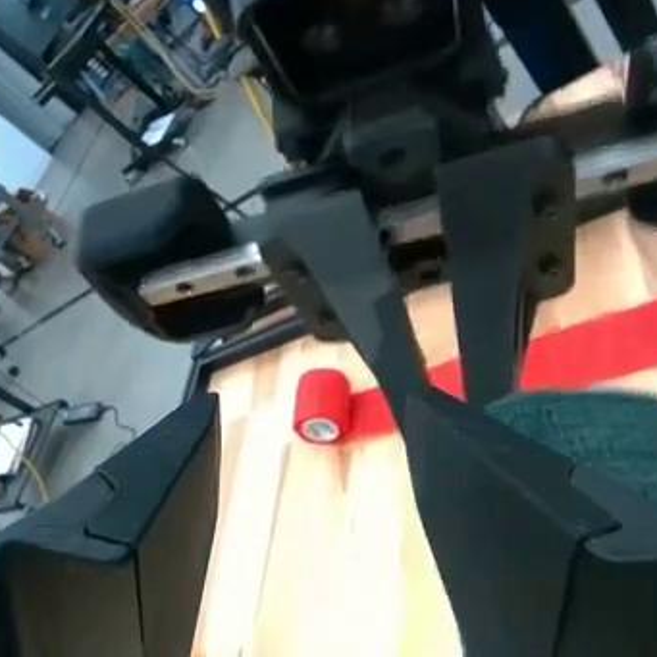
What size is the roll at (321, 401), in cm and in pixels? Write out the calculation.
Physical size ≈ 6.4 cm
Endpoints: (321, 368), (321, 444)
Size in the image = 444 - 368 = 76 px
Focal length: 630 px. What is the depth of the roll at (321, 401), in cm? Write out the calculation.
Distance = focal length × physical size / size in the image = 630 × 6.4 / 76 = 53.1 cm
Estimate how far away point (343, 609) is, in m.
0.442
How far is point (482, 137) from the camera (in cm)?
15.7
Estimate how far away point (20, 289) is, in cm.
498.9
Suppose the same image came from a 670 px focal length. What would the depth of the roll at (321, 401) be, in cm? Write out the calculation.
Distance = focal length × physical size / size in the image = 670 × 6.4 / 76 = 56.4 cm
